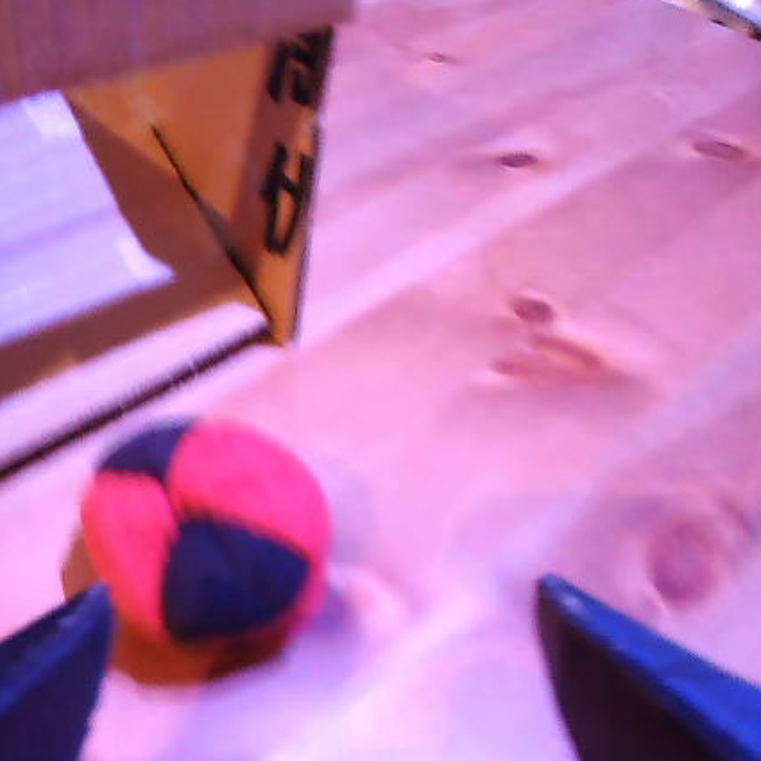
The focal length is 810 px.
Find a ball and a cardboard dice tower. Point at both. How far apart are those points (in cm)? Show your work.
Ball: pixel (206, 530), depth ≈ 17.8 cm
Cardboard dice tower: pixel (8, 212), depth ≈ 24.3 cm
Gap across the image ≈ 10.9 cm
Depth gap = 24.3 − 17.8 = 6.5 cm
Total distance = √(gap across the image² + depth gap²) = √(10.9² + 6.5²) = 12.7 cm
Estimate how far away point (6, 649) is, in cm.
10.4
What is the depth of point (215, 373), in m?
0.26
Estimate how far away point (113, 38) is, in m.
0.17
